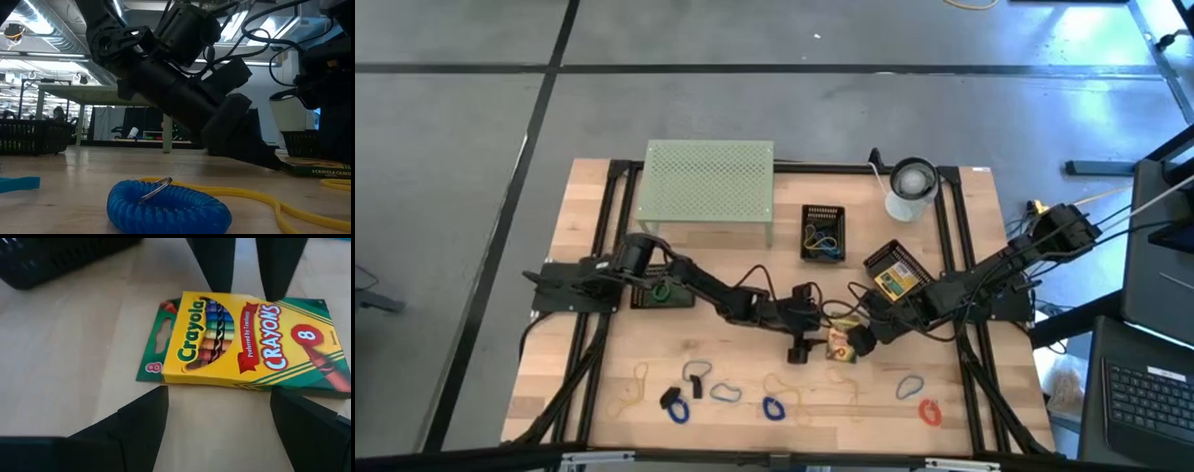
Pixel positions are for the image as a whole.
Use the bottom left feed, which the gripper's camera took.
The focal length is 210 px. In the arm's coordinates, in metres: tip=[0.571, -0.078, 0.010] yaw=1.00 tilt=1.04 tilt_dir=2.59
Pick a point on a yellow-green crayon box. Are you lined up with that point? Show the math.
Yellow-green crayon box: at (250, 343)
Where the gripper would land, going straight down: (218, 403)
Offset right in the picture ≈ 0.020 m
Offset up in the picture ≈ 0.030 m
Picture right, in the arm's axes = (cos(yaw), sin(yaw)) = (cos(1.00), sin(1.00)) = (0.540, 0.841)
Picture up, in the arm's axes = (-sin(yaw), cos(yaw)) = (-0.841, 0.540)
Move = offset right × picture right + offset up × picture up = 0.020 × (0.540, 0.841) + 0.030 × (-0.841, 0.540) = (-0.014, 0.033) m
New position = tip + move = (0.571, -0.078) + (-0.014, 0.033) = (0.557, -0.045) m
Distance to move = √((-0.014)² + 0.033²) = 0.036 m
Lined up (within 0.02 m)? 0.036 ≥ 0.02, so no
